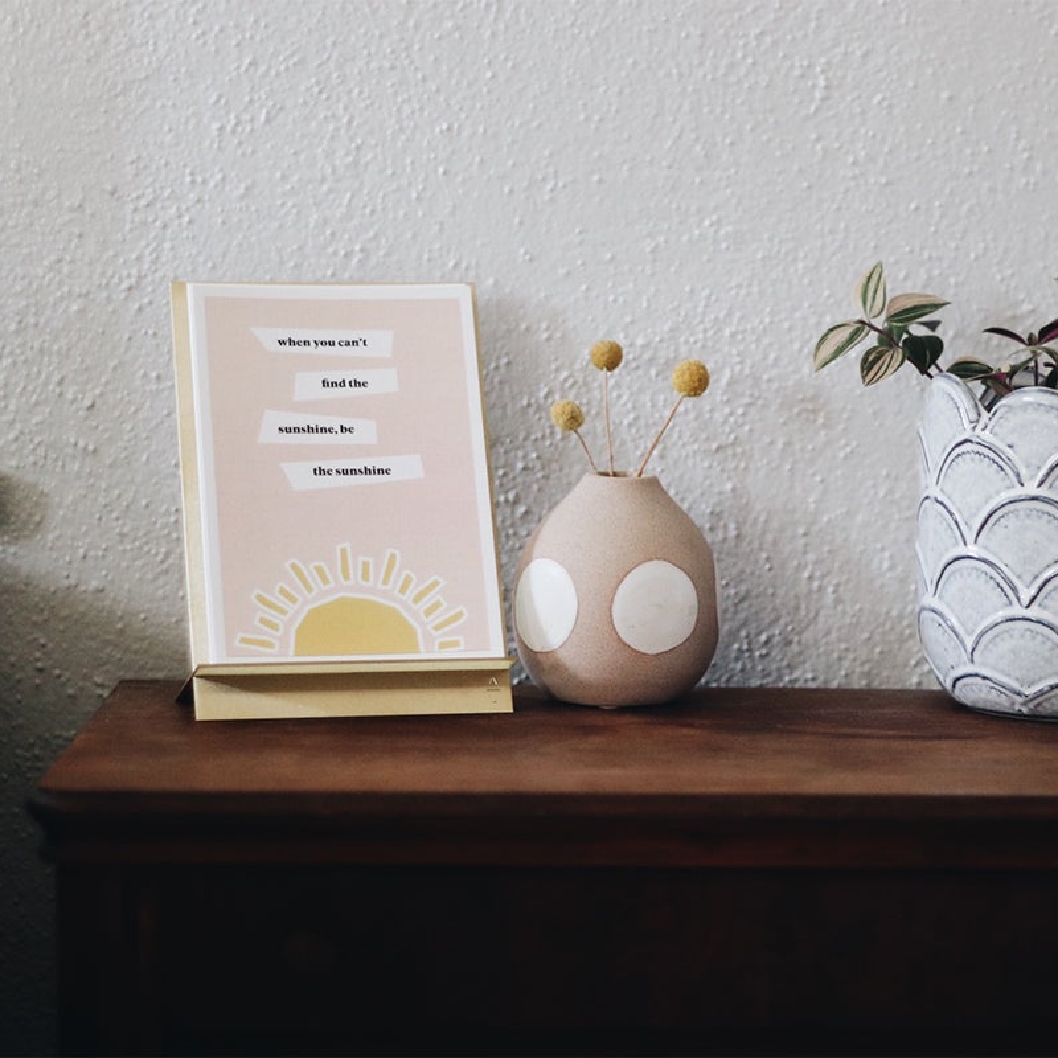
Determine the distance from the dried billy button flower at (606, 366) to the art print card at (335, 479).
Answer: 14.8cm
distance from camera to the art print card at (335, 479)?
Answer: 96.0cm
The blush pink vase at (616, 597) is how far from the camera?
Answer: 93.9cm
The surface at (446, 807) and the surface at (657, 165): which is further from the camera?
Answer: The surface at (657, 165)
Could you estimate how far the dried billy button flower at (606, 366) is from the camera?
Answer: 97.0cm
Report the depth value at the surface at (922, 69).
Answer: 102.4cm
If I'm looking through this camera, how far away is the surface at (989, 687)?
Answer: 94.3cm
